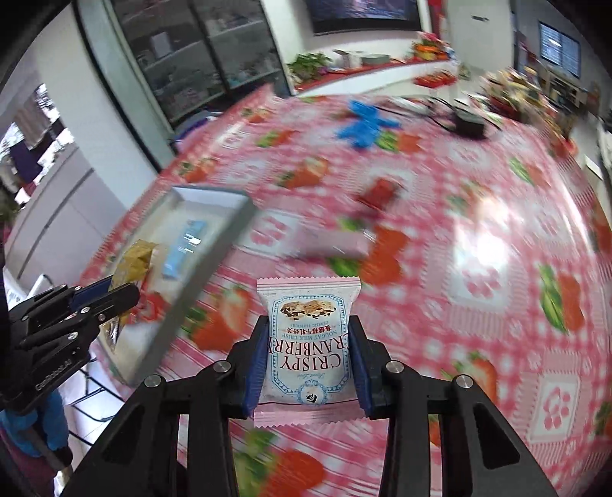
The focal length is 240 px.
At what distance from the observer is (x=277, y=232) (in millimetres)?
287

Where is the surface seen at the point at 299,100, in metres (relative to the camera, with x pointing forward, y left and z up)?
(0.567, 0.026, 0.463)

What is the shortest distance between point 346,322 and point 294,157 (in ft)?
1.14

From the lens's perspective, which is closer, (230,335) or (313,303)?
(313,303)

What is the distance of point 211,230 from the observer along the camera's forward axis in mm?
317

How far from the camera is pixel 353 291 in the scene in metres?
0.12

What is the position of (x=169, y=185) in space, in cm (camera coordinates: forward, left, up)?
(39.9, 28.1, 15.3)

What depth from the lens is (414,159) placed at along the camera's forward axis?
1.029ft

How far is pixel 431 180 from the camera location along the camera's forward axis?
0.28 m

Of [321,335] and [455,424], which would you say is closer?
[455,424]

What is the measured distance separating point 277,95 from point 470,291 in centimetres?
184.3

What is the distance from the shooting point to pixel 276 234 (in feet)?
0.94

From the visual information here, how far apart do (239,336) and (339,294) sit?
14.4 centimetres

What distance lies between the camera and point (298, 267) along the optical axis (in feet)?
0.83

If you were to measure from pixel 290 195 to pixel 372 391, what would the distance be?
0.956 feet

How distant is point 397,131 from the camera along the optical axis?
0.37m

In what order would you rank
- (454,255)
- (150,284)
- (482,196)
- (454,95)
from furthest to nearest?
(454,95)
(150,284)
(482,196)
(454,255)

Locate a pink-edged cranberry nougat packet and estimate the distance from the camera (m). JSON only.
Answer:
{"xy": [309, 352], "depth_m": 0.100}
